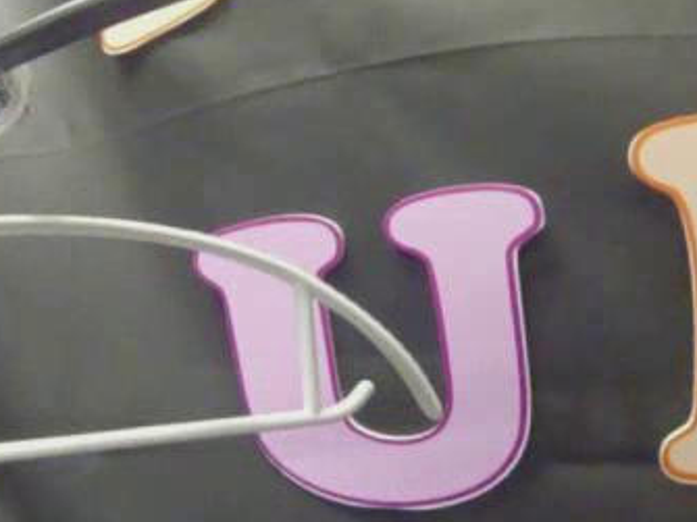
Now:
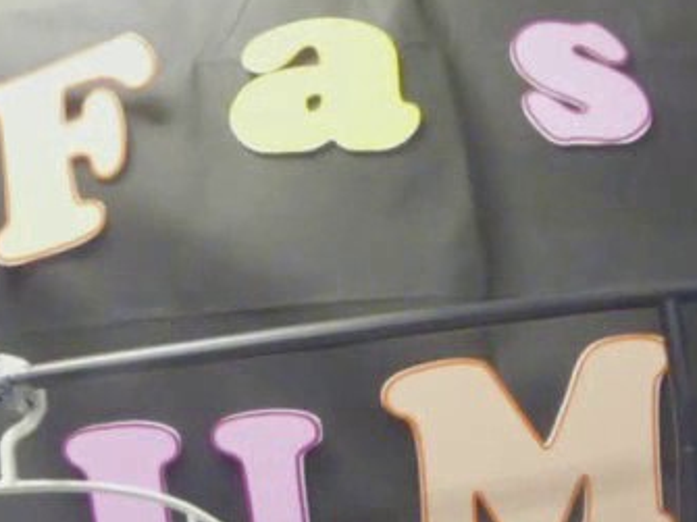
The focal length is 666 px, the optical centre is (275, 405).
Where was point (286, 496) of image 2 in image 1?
[493, 312]
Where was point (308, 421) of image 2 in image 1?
[523, 198]
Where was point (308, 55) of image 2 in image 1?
out of view
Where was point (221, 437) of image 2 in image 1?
[400, 227]
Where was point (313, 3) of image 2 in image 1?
out of view
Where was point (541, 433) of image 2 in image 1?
out of view
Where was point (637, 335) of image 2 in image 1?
out of view
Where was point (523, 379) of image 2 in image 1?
out of view
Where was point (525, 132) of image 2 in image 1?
out of view
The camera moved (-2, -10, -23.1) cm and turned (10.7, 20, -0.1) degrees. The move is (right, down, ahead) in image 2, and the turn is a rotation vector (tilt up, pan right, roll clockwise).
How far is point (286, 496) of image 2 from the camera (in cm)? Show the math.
In image 1: (493, 312)
Lens distortion: too large to triangulate
Depth by eye ≈ 74.4 cm
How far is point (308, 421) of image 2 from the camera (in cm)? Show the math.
In image 1: (523, 198)
Lens distortion: too large to triangulate
Depth by eye ≈ 74.1 cm
